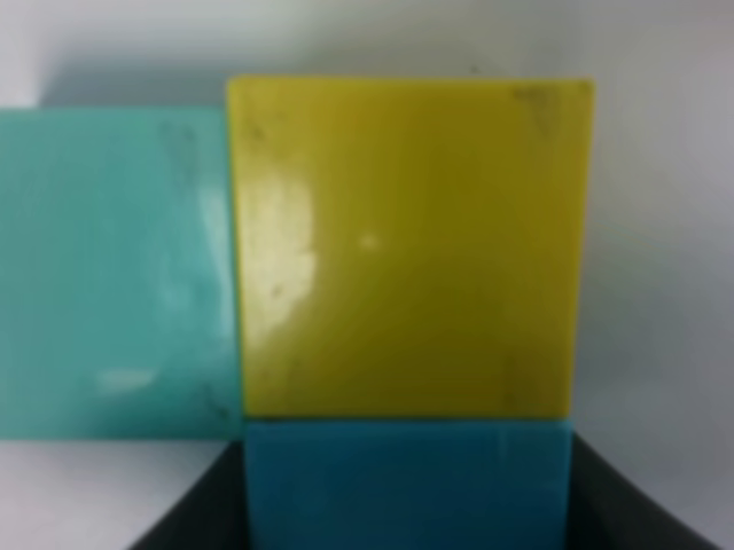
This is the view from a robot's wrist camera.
How much distance separates the camera from the sky-blue block seen at <407, 482> in inches?
About 3 inches
Before the grasp: does the yellow block seen at <407, 245> fit within a 3 inches grip aperture? Answer yes or no.
Yes
